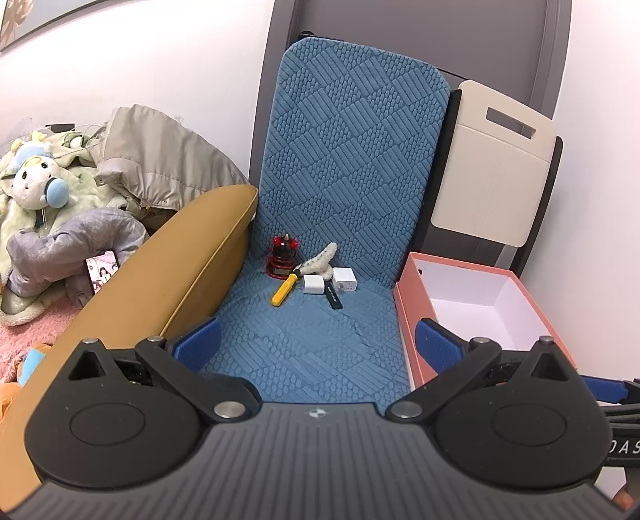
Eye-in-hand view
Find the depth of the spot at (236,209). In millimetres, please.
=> Around 558 millimetres.
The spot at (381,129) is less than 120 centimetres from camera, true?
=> Yes.
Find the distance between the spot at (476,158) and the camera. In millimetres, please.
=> Around 568 millimetres.
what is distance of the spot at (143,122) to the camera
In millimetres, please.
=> Around 638 millimetres.
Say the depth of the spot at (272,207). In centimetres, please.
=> Around 65 centimetres.
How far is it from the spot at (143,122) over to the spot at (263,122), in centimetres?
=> Around 35 centimetres.
